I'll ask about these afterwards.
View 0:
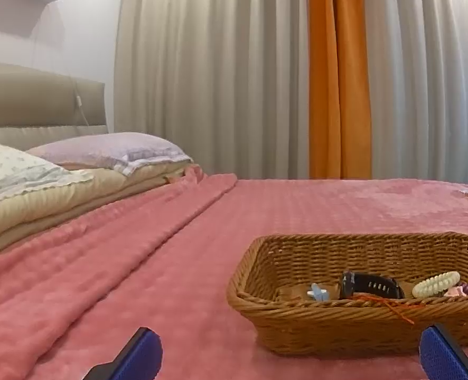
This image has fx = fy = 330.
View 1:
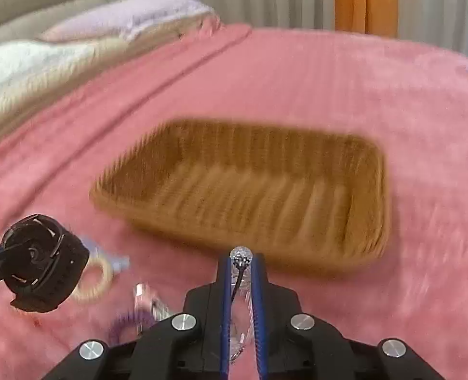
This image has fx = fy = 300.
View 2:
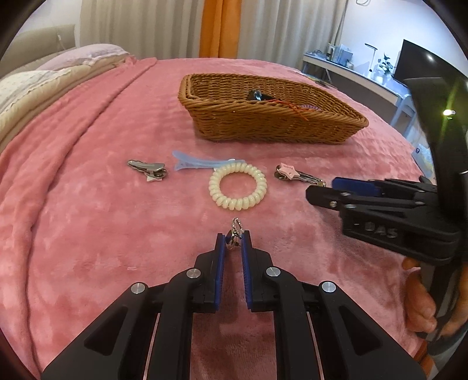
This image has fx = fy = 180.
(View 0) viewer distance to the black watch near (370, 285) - 270 millimeters
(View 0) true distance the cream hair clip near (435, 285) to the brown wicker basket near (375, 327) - 109 millimeters
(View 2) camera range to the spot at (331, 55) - 1538 millimeters
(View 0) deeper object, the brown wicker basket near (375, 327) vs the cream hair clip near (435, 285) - the cream hair clip
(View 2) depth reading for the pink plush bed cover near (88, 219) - 121 millimeters
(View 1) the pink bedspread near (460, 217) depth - 280 millimeters
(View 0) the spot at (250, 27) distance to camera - 2013 millimeters
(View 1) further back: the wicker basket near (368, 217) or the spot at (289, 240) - the spot at (289, 240)
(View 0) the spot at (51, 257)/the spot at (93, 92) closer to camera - the spot at (51, 257)
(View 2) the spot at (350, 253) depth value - 128 millimeters
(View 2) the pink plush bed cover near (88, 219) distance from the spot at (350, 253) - 234 millimeters
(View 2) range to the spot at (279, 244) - 132 millimeters
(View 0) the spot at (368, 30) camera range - 1947 millimeters
